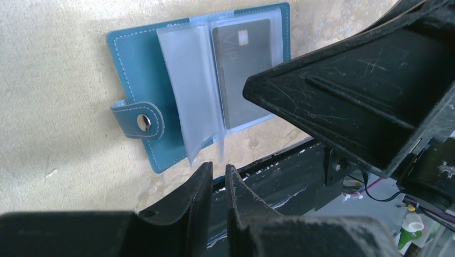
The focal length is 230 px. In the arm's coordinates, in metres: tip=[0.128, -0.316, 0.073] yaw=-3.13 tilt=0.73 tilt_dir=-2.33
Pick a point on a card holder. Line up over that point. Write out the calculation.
Card holder: pixel (133, 42)
Going straight down, the gripper lands at: (188, 143)
Offset right in the picture: about -0.033 m
Offset up in the picture: about 0.075 m
Picture right, in the arm's axes = (cos(yaw), sin(yaw)) = (cos(-3.13), sin(-3.13)) = (-1.000, -0.012)
Picture up, in the arm's axes = (-sin(yaw), cos(yaw)) = (0.012, -1.000)
Move = offset right * picture right + offset up * picture up = -0.033 * (-1.000, -0.012) + 0.075 * (0.012, -1.000) = (0.034, -0.075) m
New position = tip + move = (0.128, -0.316) + (0.034, -0.075) = (0.162, -0.391) m
Length of the move = sqrt(0.034^2 + (-0.075)^2) = 0.082 m
Lined up before moving (within 0.02 m)? 0.082 >= 0.02, so no
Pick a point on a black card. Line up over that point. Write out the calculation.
Black card: pixel (242, 40)
Going straight down, the gripper lands at: (188, 143)
Offset right in the picture: about 0.050 m
Offset up in the picture: about 0.078 m
Picture right, in the arm's axes = (cos(yaw), sin(yaw)) = (cos(-3.13), sin(-3.13)) = (-1.000, -0.012)
Picture up, in the arm's axes = (-sin(yaw), cos(yaw)) = (0.012, -1.000)
Move = offset right * picture right + offset up * picture up = 0.050 * (-1.000, -0.012) + 0.078 * (0.012, -1.000) = (-0.049, -0.079) m
New position = tip + move = (0.128, -0.316) + (-0.049, -0.079) = (0.079, -0.395) m
Length of the move = sqrt((-0.049)^2 + (-0.079)^2) = 0.093 m
Lined up before moving (within 0.02 m)? 0.093 >= 0.02, so no
